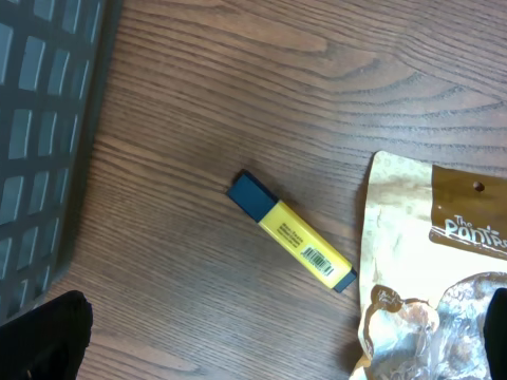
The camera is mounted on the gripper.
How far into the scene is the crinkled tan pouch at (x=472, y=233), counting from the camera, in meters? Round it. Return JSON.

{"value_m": 0.23}

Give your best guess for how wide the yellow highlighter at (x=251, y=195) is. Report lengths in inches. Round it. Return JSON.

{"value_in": 1}

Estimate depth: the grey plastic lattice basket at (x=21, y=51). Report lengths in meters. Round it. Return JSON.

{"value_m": 0.16}

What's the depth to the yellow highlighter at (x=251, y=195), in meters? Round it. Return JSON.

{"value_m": 0.25}

